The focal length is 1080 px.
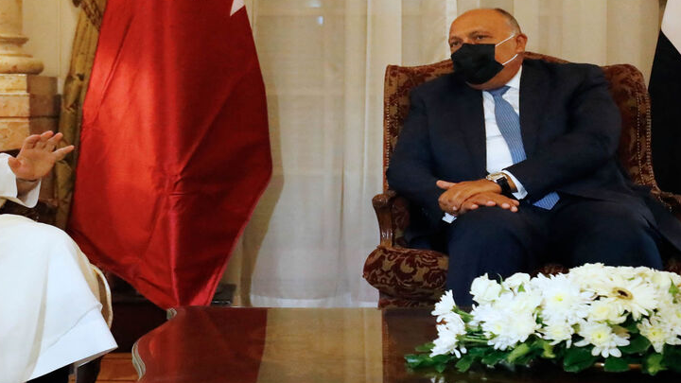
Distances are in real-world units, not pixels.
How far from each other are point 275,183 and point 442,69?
3.20 feet

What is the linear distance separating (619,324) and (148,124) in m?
2.37

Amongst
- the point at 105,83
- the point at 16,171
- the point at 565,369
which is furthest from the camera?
the point at 105,83

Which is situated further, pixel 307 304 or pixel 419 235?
pixel 307 304

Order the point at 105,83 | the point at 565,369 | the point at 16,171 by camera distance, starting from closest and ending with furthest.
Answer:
the point at 565,369 → the point at 16,171 → the point at 105,83

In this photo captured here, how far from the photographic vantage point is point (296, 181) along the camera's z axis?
14.0ft

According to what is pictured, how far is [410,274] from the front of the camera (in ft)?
9.87

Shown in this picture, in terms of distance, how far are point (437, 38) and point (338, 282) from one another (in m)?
1.03

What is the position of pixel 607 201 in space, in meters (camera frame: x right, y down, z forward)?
(0.74, 0.03, 3.05)

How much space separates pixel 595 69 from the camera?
3.37 meters

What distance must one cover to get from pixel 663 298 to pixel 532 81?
1.71 meters

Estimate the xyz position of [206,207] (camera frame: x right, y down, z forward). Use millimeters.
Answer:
(-482, 58, 3860)

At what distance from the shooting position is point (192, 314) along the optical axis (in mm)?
2407

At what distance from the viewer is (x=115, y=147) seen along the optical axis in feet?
12.6

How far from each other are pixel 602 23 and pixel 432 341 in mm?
2445

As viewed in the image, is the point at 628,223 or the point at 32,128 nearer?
the point at 628,223

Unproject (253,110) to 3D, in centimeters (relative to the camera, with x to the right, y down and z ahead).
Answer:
(-32, -30, 395)

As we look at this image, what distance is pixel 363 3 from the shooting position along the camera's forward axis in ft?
13.6

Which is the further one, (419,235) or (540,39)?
(540,39)

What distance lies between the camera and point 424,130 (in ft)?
10.9

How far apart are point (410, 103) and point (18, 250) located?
1463 mm

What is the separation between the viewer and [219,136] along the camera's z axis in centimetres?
388

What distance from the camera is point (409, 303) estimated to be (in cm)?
306
